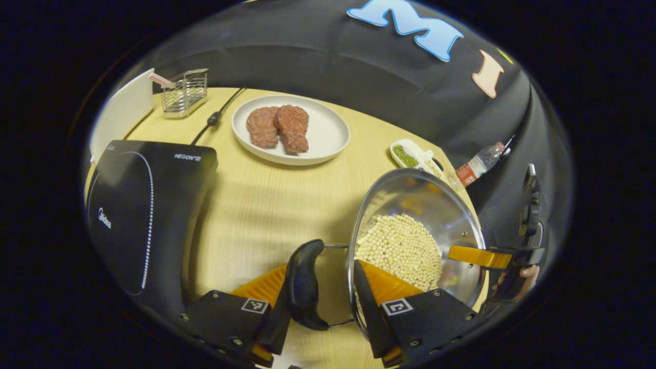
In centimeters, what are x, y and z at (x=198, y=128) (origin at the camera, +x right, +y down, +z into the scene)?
(-25.7, -13.6, 22.6)

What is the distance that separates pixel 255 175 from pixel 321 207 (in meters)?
0.11

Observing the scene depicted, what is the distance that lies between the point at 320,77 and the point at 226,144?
34.9 centimetres

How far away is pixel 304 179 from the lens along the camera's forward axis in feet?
0.81

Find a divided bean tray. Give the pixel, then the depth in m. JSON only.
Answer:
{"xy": [412, 154], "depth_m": 0.393}

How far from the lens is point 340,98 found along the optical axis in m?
0.44

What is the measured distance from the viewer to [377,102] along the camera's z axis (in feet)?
1.49

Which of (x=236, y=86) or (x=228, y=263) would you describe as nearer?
(x=228, y=263)

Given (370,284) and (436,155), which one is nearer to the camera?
(370,284)

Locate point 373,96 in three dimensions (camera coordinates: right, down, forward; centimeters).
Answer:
(14.7, -33.8, 43.7)

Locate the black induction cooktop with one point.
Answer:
(148, 205)

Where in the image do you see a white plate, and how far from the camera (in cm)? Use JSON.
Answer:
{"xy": [328, 138], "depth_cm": 31.5}

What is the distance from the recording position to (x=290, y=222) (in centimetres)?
19.9

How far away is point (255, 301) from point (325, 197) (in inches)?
7.43

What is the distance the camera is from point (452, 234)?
0.735 ft

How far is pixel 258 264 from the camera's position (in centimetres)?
15.4

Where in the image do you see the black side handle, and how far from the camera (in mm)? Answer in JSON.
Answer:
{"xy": [305, 282], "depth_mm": 91}

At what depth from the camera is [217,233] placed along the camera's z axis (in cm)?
15.5

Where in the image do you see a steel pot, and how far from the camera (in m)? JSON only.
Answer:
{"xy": [435, 205], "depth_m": 0.235}

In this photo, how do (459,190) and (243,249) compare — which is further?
(459,190)

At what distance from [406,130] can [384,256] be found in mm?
555

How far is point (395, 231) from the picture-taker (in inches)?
8.71

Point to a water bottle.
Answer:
(479, 164)
